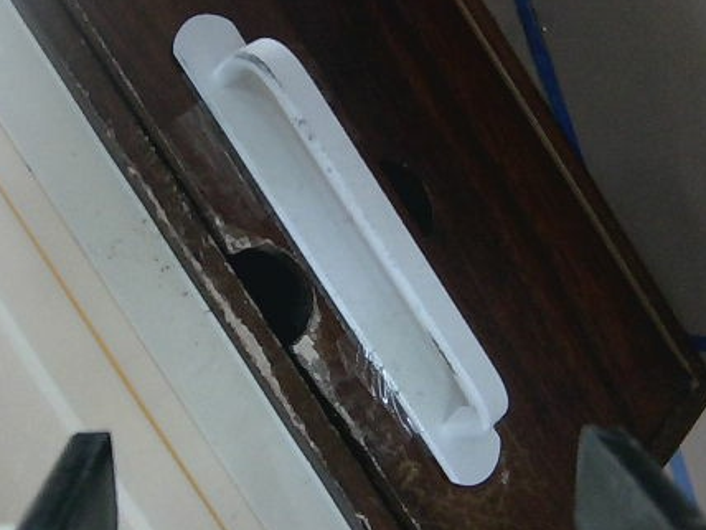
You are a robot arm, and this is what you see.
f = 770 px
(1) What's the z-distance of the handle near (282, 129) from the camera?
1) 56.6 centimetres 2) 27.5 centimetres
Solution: 2
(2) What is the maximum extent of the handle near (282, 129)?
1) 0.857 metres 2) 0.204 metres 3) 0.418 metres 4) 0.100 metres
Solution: 2
